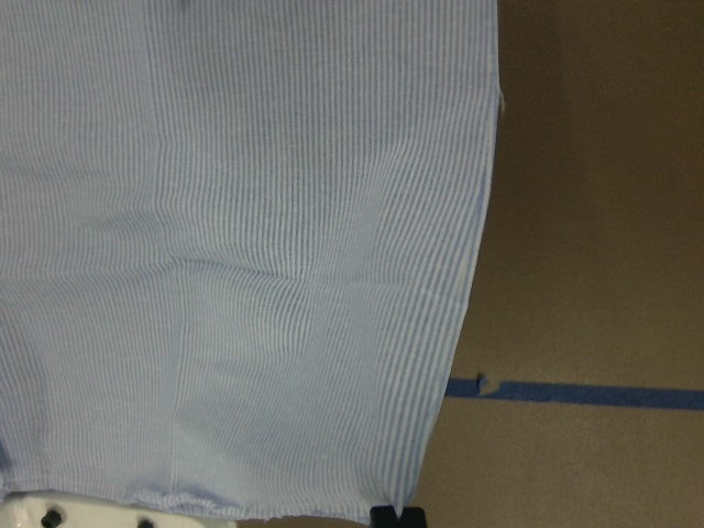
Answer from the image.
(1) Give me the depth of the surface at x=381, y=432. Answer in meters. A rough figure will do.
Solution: Approximately 0.18 meters
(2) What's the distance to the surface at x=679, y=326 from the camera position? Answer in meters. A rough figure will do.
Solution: Approximately 0.25 meters
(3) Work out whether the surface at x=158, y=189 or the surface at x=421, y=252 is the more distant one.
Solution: The surface at x=158, y=189
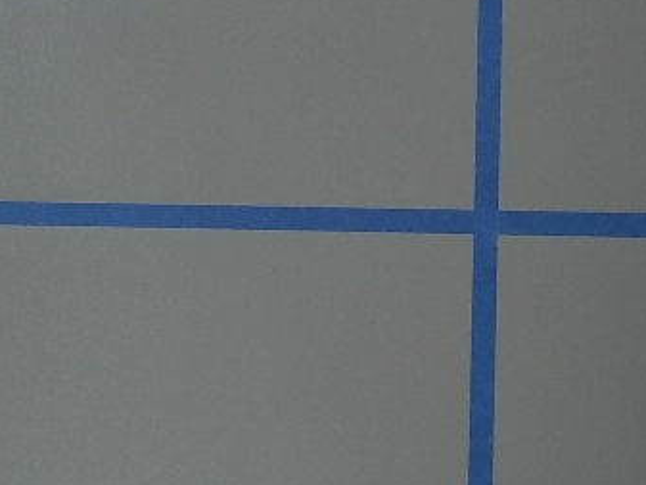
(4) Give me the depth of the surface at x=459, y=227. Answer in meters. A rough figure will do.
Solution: Approximately 0.36 meters
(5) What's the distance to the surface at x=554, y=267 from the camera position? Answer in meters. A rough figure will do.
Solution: Approximately 0.36 meters
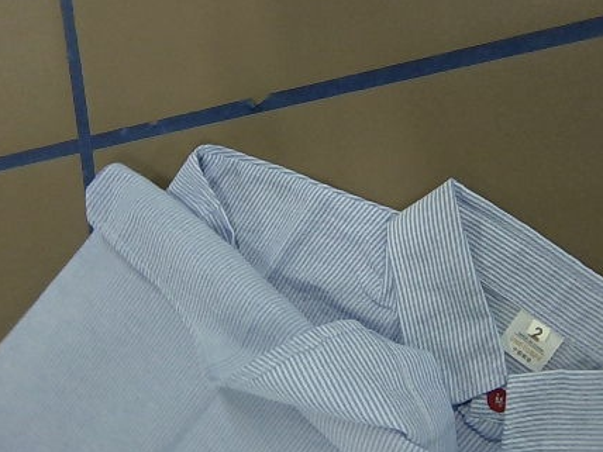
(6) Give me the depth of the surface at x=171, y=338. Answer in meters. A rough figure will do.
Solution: Approximately 0.40 meters
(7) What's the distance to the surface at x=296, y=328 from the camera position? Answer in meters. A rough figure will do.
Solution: Approximately 0.36 meters
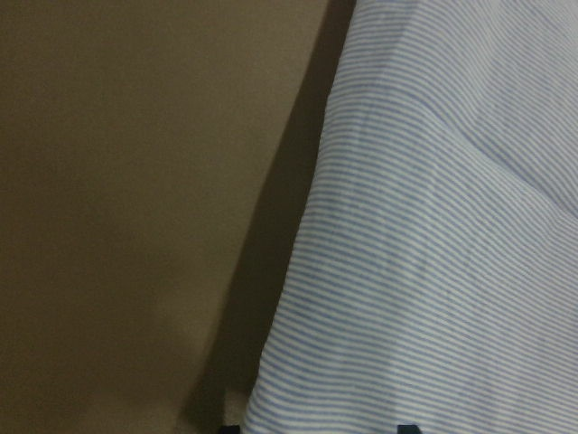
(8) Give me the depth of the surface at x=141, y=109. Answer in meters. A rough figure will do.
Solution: Approximately 0.15 meters
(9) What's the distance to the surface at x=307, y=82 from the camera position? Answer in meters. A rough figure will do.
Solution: Approximately 0.17 meters
